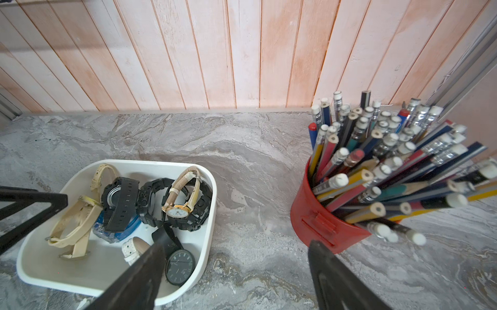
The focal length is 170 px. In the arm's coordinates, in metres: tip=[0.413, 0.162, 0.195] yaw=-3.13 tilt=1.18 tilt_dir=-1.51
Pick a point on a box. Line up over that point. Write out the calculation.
Box: at (207, 241)
Where the gripper would land: (253, 289)
Gap right in the image ≈ -0.052 m
Gap up in the image ≈ 0.038 m
Image right, in the arm's axes = (cos(yaw), sin(yaw)) = (cos(-3.13), sin(-3.13)) = (-1.000, -0.012)
Image up, in the arm's axes = (-sin(yaw), cos(yaw)) = (0.012, -1.000)
Move = gap right × image right + gap up × image up = -0.052 × (-1.000, -0.012) + 0.038 × (0.012, -1.000) = (0.052, -0.037) m
Target = tip + move = (0.413, 0.162) + (0.052, -0.037) = (0.465, 0.125) m
Length of the move = √(0.052² + (-0.037)²) = 0.064 m
Lined up to begin with (within 0.02 m)? 0.064 ≥ 0.02, so no
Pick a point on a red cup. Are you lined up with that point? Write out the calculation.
Red cup: at (317, 214)
Where the gripper would land: (253, 289)
Gap right in the image ≈ 0.075 m
Gap up in the image ≈ 0.052 m
Image right, in the arm's axes = (cos(yaw), sin(yaw)) = (cos(-3.13), sin(-3.13)) = (-1.000, -0.012)
Image up, in the arm's axes = (-sin(yaw), cos(yaw)) = (0.012, -1.000)
Move = gap right × image right + gap up × image up = 0.075 × (-1.000, -0.012) + 0.052 × (0.012, -1.000) = (-0.074, -0.053) m
Target = tip + move = (0.413, 0.162) + (-0.074, -0.053) = (0.339, 0.109) m
Length of the move = √((-0.074)² + (-0.053)²) = 0.091 m
Lined up (within 0.02 m)? 0.091 ≥ 0.02, so no
